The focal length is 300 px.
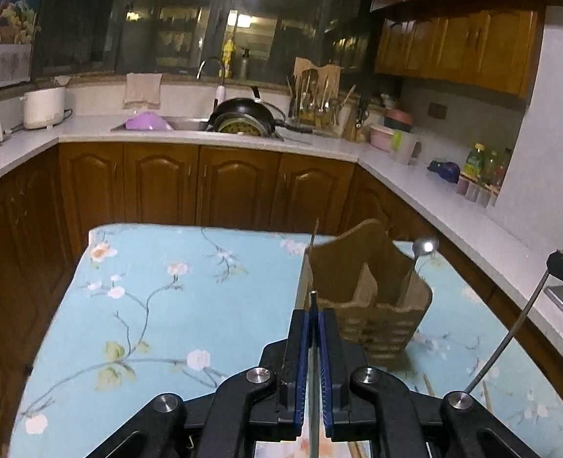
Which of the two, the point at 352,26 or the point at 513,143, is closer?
the point at 513,143

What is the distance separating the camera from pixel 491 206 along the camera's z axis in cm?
90.5

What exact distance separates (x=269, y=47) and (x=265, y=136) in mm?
773

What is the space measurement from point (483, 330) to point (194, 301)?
0.504m

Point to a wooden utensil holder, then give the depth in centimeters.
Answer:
[368, 292], 31.0 centimeters

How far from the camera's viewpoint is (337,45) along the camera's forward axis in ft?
5.510

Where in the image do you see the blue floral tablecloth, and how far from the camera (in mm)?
(154, 311), 392 mm

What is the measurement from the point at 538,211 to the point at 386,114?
1.142 meters

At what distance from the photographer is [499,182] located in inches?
39.01

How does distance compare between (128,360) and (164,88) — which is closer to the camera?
(128,360)

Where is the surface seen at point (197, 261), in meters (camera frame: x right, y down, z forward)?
(-0.148, 0.056, 0.514)

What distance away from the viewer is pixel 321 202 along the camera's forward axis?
55.79 inches

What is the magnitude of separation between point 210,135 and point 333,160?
21.89 inches

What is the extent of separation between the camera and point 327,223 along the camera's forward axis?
1.474 metres

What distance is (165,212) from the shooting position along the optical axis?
1316 mm

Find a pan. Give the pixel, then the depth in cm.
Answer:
[246, 115], 127.1 cm

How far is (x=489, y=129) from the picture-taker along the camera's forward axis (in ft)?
3.684

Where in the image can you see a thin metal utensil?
(313, 433)

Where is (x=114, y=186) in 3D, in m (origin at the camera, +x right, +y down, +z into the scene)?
(-0.758, -0.195, 1.210)

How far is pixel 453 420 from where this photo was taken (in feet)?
0.170

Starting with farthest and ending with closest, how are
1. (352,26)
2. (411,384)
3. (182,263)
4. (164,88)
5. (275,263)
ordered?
(352,26), (164,88), (275,263), (182,263), (411,384)
